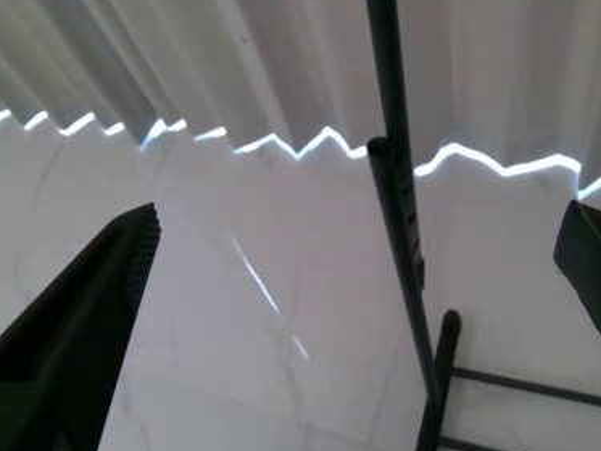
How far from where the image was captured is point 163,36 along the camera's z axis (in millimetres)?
1321

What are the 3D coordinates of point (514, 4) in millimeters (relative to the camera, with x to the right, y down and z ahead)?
(387, -399, 933)

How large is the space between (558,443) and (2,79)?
1883 mm

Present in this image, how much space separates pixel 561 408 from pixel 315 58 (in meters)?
0.893

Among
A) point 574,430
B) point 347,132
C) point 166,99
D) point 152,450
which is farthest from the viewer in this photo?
point 166,99

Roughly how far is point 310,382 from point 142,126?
100.4cm

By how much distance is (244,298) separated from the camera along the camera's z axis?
1.248 meters

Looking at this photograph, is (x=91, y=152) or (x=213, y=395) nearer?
(x=213, y=395)

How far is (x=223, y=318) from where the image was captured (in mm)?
1232

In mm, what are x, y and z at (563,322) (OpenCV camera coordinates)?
(531, 197, 1031)

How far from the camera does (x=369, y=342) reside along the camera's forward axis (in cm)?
110.9

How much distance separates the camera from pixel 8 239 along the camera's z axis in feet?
5.124

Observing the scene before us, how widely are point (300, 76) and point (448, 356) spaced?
2.408 ft

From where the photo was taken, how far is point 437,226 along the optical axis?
1.229m

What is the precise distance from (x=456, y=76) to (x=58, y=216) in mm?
1176

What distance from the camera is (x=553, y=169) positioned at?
3.991ft

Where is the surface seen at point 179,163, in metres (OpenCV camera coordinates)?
(-0.354, -0.182, 1.563)

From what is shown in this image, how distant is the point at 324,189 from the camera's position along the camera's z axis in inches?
54.15

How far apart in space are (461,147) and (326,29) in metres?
0.449

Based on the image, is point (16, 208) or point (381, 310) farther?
point (16, 208)

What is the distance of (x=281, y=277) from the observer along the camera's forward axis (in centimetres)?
125.6

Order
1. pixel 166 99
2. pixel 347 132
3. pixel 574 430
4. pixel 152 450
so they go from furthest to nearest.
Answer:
1. pixel 166 99
2. pixel 347 132
3. pixel 152 450
4. pixel 574 430

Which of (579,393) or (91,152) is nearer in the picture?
(579,393)
